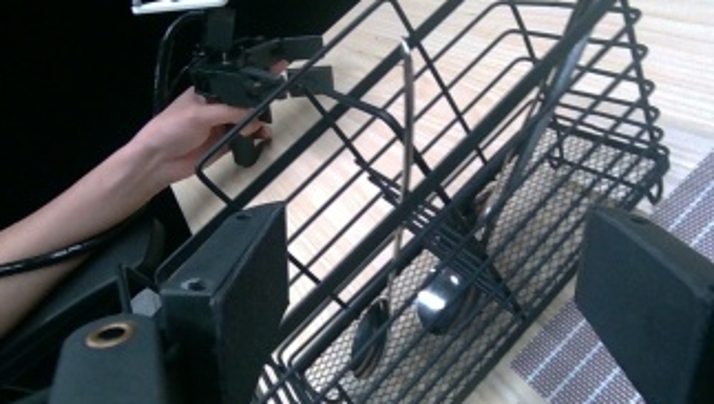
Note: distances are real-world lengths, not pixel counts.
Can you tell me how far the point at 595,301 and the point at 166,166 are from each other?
0.43m

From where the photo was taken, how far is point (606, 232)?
0.286 feet

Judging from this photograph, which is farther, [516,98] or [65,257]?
[65,257]

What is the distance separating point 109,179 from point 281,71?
0.19 m

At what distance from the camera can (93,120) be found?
1.11 metres

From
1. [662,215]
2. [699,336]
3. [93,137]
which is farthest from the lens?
[93,137]

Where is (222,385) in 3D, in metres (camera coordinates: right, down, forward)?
(-0.020, 0.027, 0.072)

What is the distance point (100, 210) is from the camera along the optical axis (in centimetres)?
44.8

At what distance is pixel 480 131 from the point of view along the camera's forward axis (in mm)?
149

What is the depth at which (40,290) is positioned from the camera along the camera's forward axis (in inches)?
17.47

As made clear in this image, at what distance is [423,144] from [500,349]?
0.21m

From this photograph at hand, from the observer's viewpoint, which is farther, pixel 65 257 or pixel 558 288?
pixel 65 257

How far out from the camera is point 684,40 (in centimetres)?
29.5

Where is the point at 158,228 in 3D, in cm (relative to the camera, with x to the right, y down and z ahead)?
(-19.1, 2.6, 47.4)

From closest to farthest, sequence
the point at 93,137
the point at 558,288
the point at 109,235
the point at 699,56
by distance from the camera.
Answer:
the point at 558,288 < the point at 699,56 < the point at 109,235 < the point at 93,137

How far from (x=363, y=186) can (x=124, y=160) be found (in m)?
0.23

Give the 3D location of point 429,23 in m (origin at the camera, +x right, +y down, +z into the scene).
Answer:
(0.034, -0.082, 0.219)

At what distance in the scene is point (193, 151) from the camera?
460 mm

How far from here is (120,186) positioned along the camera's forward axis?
447 mm

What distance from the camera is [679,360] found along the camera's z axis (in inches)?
2.65

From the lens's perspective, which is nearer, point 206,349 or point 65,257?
point 206,349

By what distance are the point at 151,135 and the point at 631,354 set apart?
1.434 feet

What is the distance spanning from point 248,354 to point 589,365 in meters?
0.18
